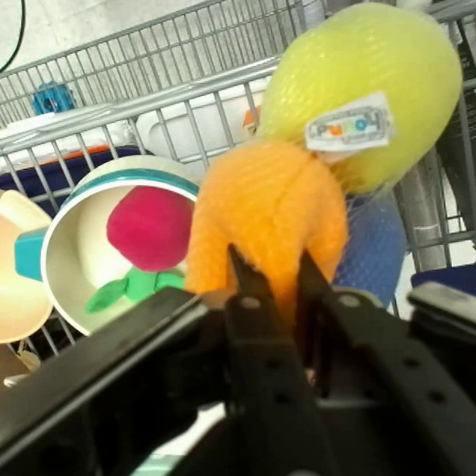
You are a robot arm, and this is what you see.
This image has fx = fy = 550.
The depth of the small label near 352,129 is 167 millimeters.
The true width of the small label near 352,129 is 14 millimeters.
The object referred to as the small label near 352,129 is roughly 26 millimeters long.
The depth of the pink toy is 350 millimeters.
